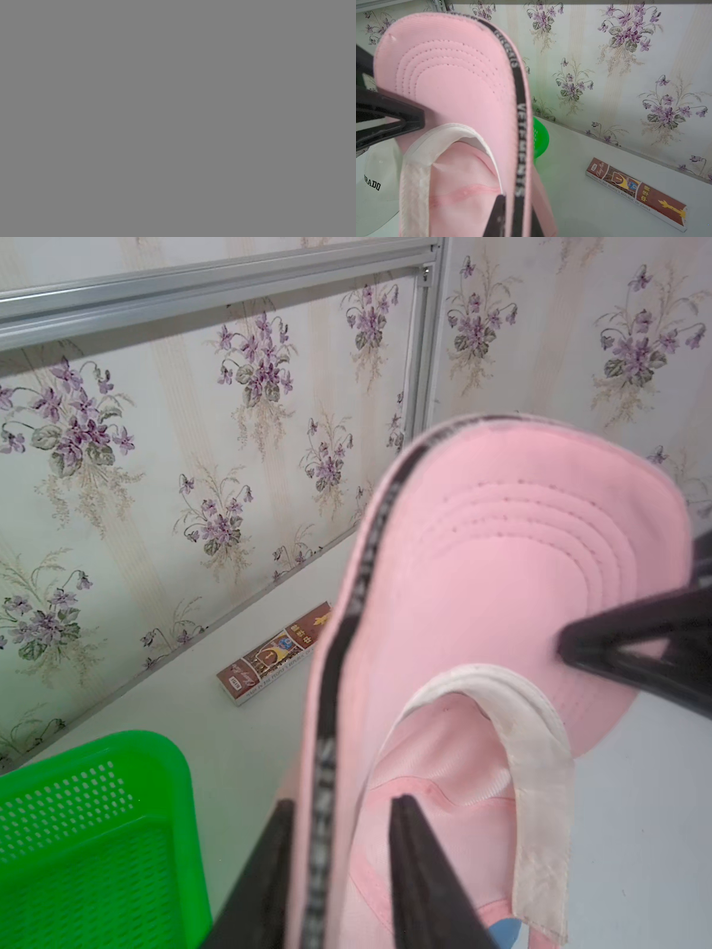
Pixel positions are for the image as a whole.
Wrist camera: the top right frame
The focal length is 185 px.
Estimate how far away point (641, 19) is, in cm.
39.3
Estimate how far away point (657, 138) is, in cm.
47.3
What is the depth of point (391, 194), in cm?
44.2
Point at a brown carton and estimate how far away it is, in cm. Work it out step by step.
Location: (636, 193)
Opposite edges: (634, 202), (645, 183)
Span in pixels = sqrt((645 - 634)^2 + (202 - 183)^2) = 22 px
True span ≈ 5.0 cm
Depth = focal length * true span / span in pixels = 185 * 5.0 / 22 = 42.0 cm
